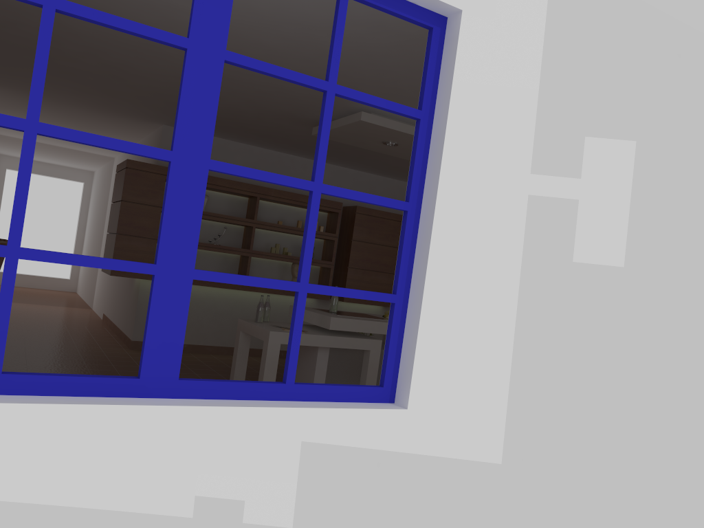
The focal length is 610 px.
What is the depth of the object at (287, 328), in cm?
490.1
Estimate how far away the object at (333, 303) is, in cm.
526.9
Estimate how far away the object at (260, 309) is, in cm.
509.3
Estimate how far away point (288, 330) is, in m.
4.867
